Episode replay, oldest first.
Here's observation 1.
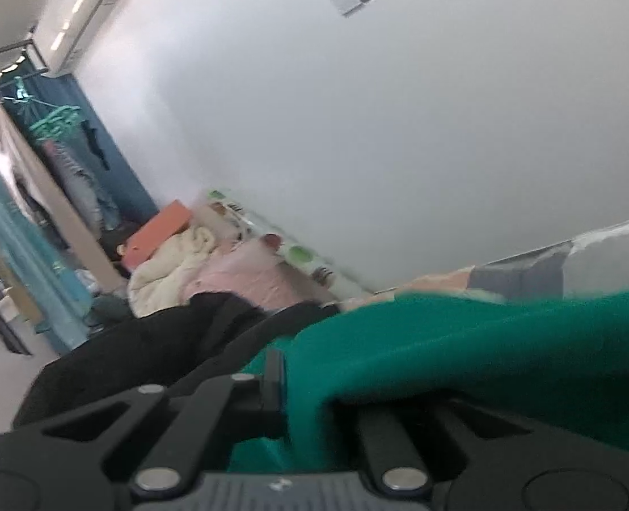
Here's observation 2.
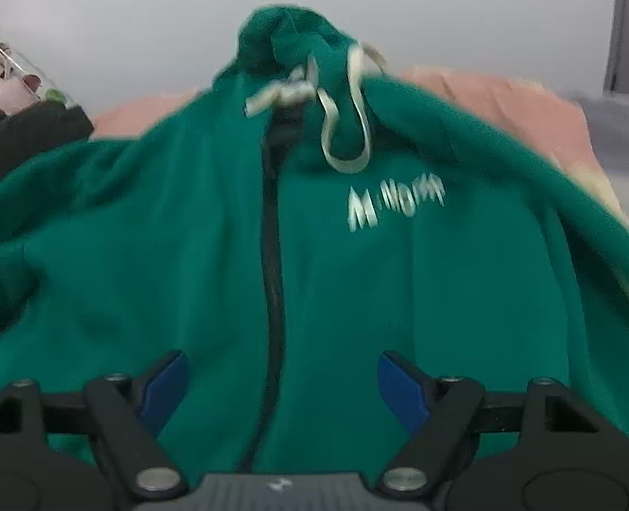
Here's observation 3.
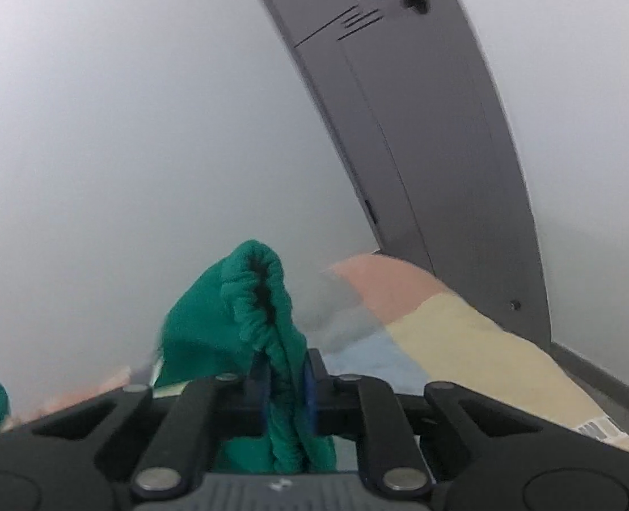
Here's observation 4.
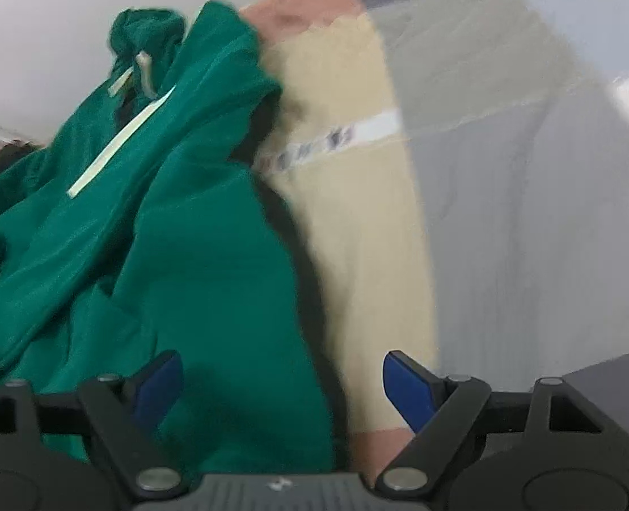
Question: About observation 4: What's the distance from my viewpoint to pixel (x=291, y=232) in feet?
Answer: Looks like 0.9 feet.

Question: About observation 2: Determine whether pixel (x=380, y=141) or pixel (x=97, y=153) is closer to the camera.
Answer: That would be pixel (x=380, y=141).

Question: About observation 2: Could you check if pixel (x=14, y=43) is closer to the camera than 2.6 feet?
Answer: no

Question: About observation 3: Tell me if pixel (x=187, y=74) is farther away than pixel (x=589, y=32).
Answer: yes

